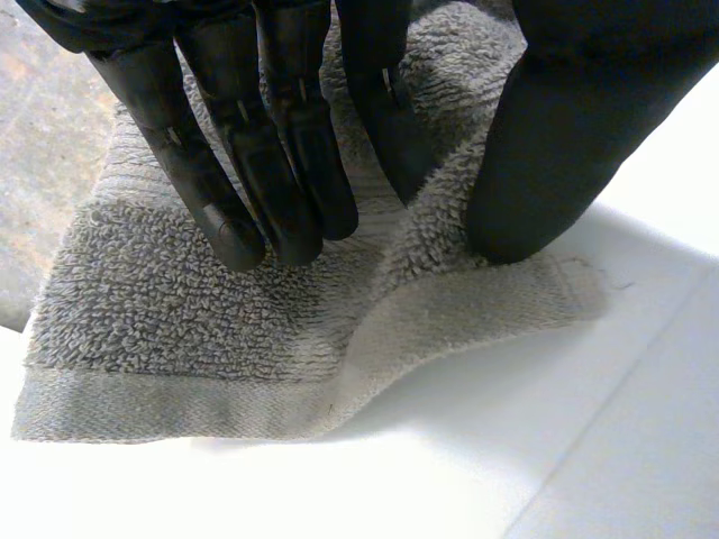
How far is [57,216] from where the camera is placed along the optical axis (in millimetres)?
497

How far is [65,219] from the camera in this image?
1.647 ft

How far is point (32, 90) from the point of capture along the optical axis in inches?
17.39

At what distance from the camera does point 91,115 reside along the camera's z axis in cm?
47.4

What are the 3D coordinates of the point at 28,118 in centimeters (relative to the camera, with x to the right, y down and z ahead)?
(-34.1, -15.9, 44.9)

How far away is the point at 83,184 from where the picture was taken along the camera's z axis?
0.497m

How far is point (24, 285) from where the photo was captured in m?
0.508

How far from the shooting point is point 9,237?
1.582 feet

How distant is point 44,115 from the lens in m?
0.454

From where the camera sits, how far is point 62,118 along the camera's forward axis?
46.2 centimetres

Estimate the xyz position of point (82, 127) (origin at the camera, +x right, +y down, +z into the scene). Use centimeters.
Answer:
(-30.2, -15.9, 47.4)
